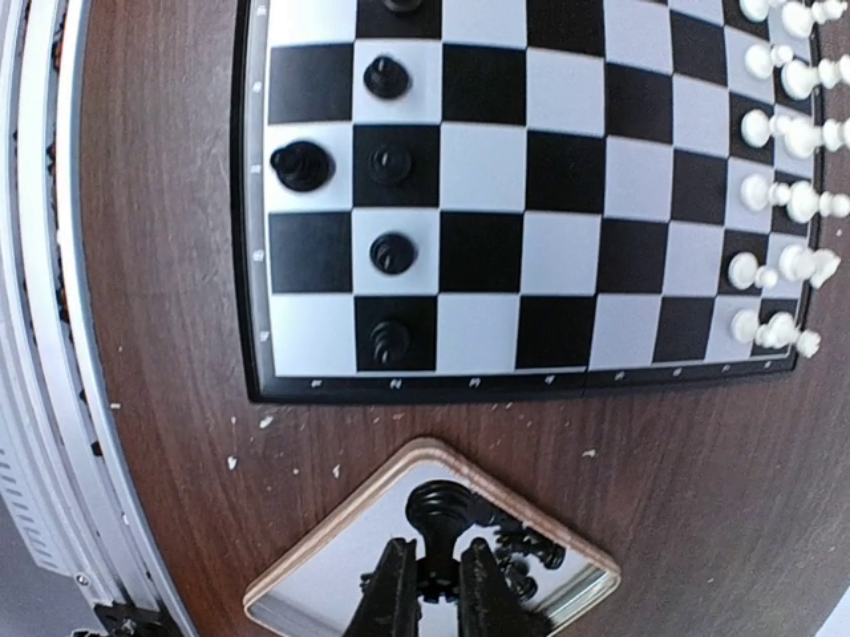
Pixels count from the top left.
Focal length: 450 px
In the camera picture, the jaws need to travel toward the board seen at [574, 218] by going up.
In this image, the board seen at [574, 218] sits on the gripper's right.
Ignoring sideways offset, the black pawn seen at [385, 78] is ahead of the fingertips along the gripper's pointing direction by 9.9 cm.
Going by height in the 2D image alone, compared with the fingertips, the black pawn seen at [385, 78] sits higher.
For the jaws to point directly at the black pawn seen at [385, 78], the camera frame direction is up.
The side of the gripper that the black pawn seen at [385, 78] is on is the left.
